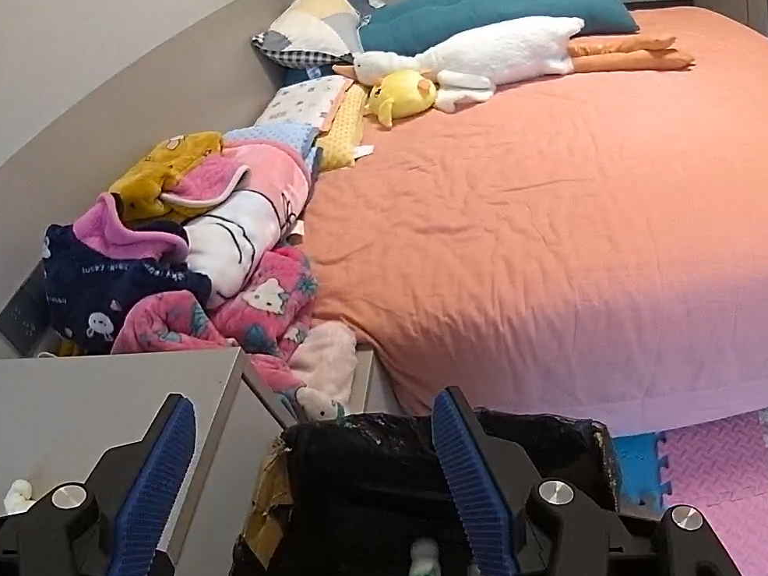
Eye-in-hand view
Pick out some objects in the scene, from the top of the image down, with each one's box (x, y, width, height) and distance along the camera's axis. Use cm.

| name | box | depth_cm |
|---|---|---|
| white goose plush toy | [336, 16, 248, 96] | 128.3 |
| yellow plush toy | [366, 69, 72, 60] | 129.4 |
| yellow clothing | [108, 132, 114, 91] | 78.5 |
| navy blue clothing | [44, 225, 168, 130] | 66.6 |
| pink blanket | [112, 247, 231, 173] | 75.7 |

